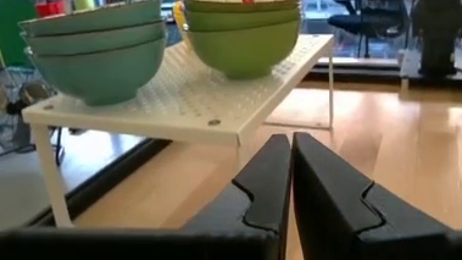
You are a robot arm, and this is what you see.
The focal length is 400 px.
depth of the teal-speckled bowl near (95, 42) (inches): 11.9
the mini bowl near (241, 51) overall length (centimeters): 9.1
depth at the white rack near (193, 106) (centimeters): 33.3
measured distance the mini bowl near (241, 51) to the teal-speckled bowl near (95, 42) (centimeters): 12.5
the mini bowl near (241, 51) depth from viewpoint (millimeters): 361
